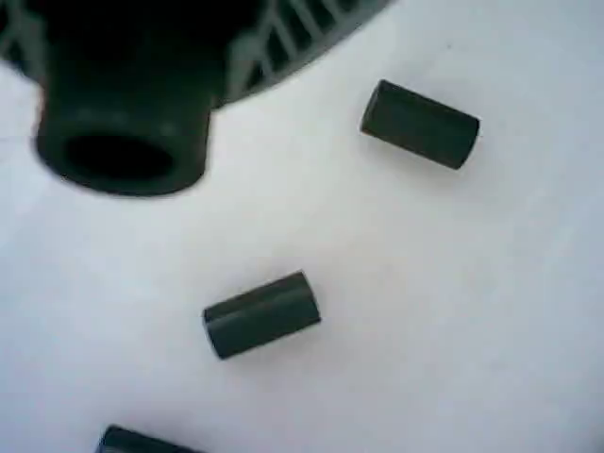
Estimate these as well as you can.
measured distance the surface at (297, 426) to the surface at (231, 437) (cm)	4.6
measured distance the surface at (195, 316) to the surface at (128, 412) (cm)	7.5
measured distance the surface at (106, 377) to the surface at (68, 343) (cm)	3.4
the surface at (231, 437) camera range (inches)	11.5
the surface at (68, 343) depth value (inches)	11.4
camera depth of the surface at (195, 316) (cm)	30.3
